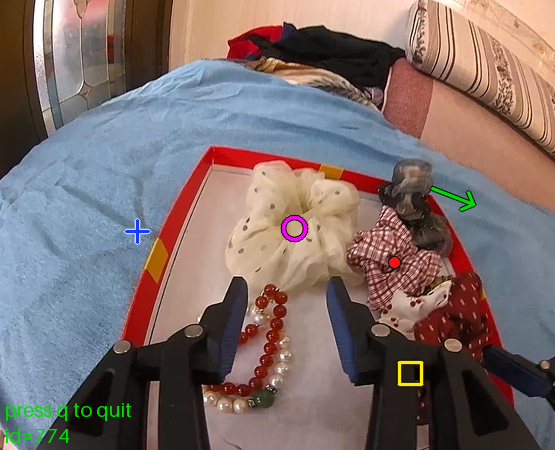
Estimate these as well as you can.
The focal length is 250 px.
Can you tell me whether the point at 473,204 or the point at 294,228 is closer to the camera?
the point at 294,228
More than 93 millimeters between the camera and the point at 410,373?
no
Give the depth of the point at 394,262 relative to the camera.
152 millimeters
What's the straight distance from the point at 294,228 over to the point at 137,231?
128 millimeters
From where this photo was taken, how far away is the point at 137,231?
182 millimeters
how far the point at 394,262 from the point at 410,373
107 millimeters
